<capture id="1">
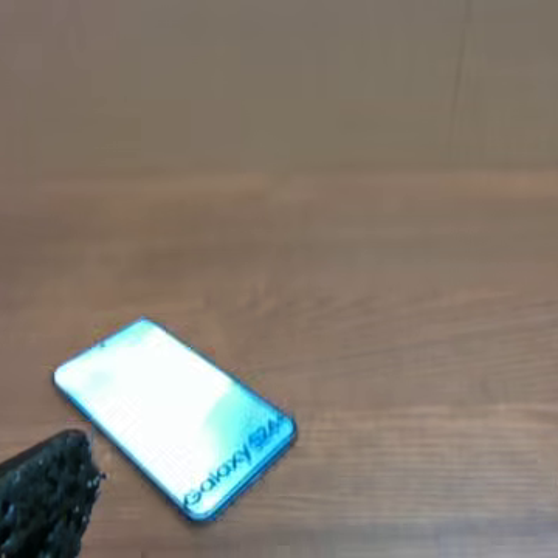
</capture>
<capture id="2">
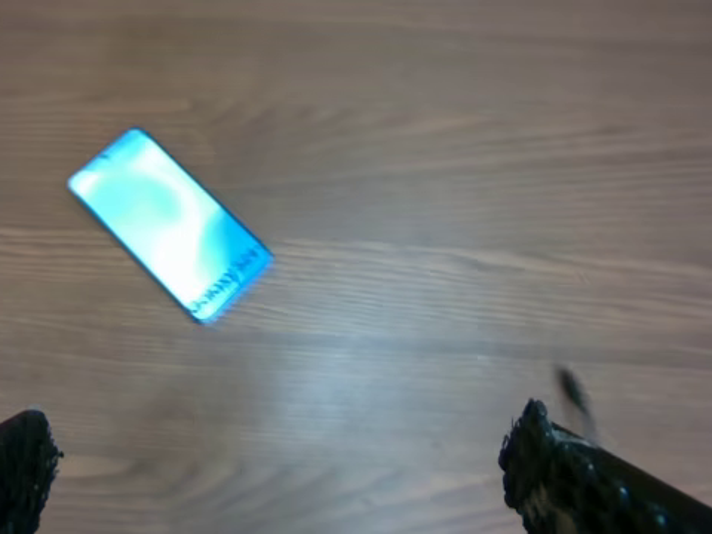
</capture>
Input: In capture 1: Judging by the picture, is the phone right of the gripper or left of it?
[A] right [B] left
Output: B
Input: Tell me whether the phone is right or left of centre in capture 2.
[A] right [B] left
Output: B
